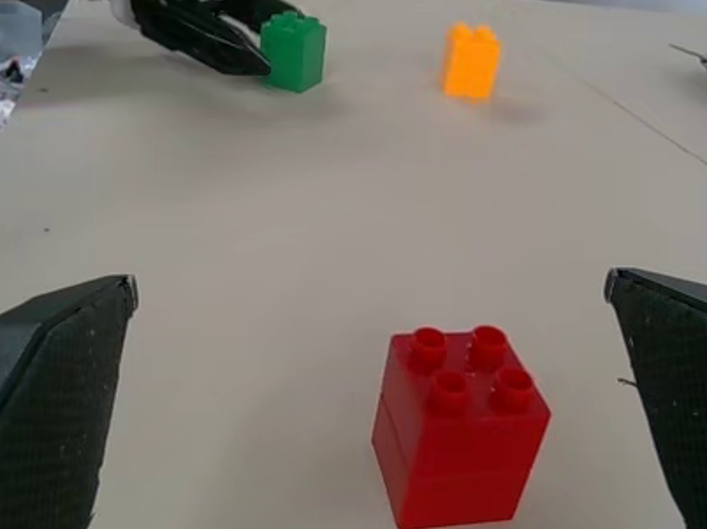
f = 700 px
Is the camera closer to the point at (231, 132) than to the point at (62, 341)?
no
Let me know the depth of the point at (660, 289).
Roughly 9.1 cm from the viewpoint.
What depth would a depth sensor at the camera report for the point at (189, 130)?
36.0 cm or so.
Depth to the point at (451, 86), please.
46.2 cm, roughly.
